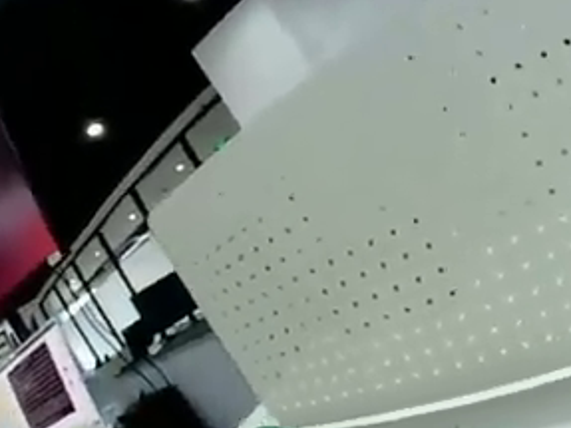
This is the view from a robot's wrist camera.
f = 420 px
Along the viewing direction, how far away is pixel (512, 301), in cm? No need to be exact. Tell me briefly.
The depth of pixel (512, 301) is 35 centimeters.
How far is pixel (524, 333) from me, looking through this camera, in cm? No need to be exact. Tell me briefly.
Looking through the camera, pixel (524, 333) is about 35 centimeters away.
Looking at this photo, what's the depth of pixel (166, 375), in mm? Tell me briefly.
Pixel (166, 375) lies at roughly 2454 millimeters from the camera.
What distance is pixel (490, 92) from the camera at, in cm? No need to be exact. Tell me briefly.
Along the camera's viewing axis, pixel (490, 92) is 32 centimeters out.
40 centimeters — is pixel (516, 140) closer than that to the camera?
yep
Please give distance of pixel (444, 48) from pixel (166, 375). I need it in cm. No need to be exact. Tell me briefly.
Between pixel (444, 48) and pixel (166, 375), the distance is 258 centimeters.
